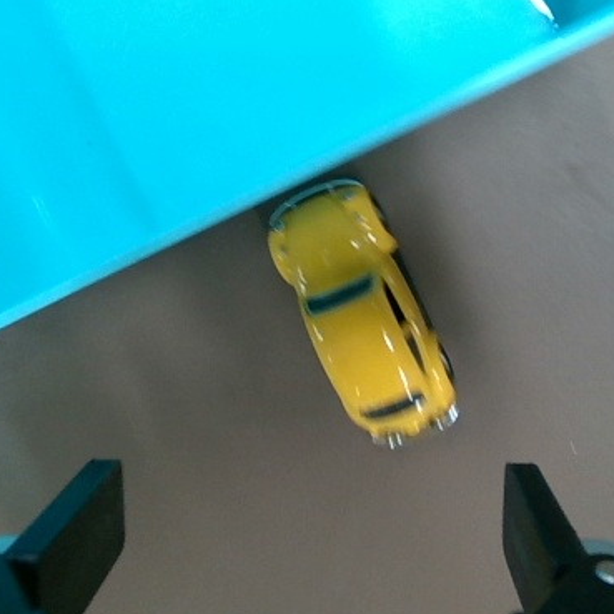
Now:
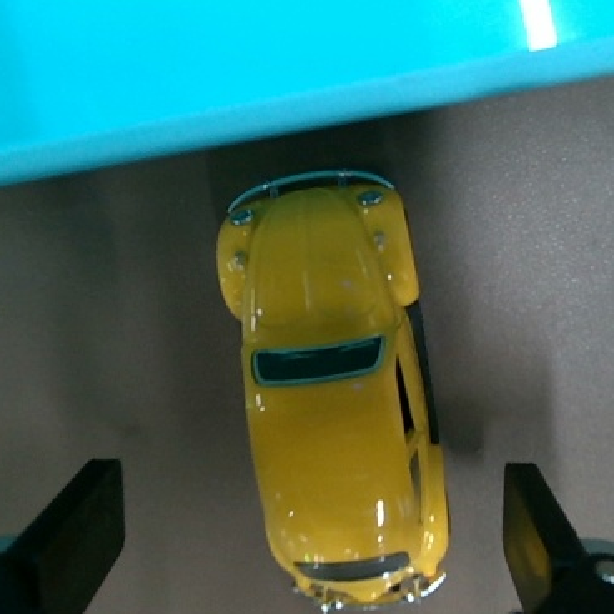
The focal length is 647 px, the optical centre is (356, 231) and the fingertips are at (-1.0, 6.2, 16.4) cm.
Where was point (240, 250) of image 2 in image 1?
[283, 246]
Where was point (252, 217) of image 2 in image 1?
[284, 224]
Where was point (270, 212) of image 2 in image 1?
[293, 218]
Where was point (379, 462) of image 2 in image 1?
[388, 343]
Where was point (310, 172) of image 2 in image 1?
[310, 188]
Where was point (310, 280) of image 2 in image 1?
[326, 253]
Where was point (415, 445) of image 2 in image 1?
[408, 328]
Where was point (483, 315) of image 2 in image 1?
[441, 244]
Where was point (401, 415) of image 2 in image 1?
[393, 312]
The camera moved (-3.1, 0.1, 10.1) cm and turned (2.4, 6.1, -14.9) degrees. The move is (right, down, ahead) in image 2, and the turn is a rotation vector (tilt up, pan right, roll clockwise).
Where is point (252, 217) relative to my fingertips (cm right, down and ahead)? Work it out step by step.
Same point in image 1: (284, 224)
Lens distortion: small
Corrected for the turn = (284, 224) rotated by (-2.4, -6.1, 14.9) degrees = (215, 223)
Parallax in x = 215 - 252 = -37 px
Pixels from centre = 215 - 356 = -141 px
Depth = (focal length × move right - pixels from centre × move ahead) / parallax = (647 × (-3.1) - (-141) × 10.1) / (-37) = (-2005.7 - (-1424.1)) / (-37) = -581.6 / (-37) = 15.7 cm
Right of the camera = (x - centre x) × depth / focal length = (252 - 356) × 15.7 / 647 = -2.5 cm
Down from the camera = (y - centre y) × depth / focal length = (217 - 231) × 15.7 / 647 = -0.3 cm
Offset = (right, down, depth) - fingertips = (-2.5, -0.3, 15.7) - (-1.0, 6.2, 16.4) = (-1.5, -6.5, -0.7) cm
Between the fingers? no
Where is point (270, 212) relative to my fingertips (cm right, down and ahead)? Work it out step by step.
Same point in image 1: (293, 218)
Lens distortion: small
Corrected for the turn = (293, 218) rotated by (-2.4, -6.1, 14.9) degrees = (225, 220)
Parallax in x = 225 - 270 = -45 px
Pixels from centre = 225 - 356 = -131 px
Depth = (focal length × move right - pixels from centre × move ahead) / parallax = (647 × (-3.1) - (-131) × 10.1) / (-45) = (-2005.7 - (-1323.1)) / (-45) = -682.6 / (-45) = 15.2 cm
Right of the camera = (x - centre x) × depth / focal length = (270 - 356) × 15.2 / 647 = -2.0 cm
Down from the camera = (y - centre y) × depth / focal length = (212 - 231) × 15.2 / 647 = -0.4 cm
Offset = (right, down, depth) - fingertips = (-2.0, -0.4, 15.2) - (-1.0, 6.2, 16.4) = (-1.0, -6.6, -1.2) cm
Between the fingers? no
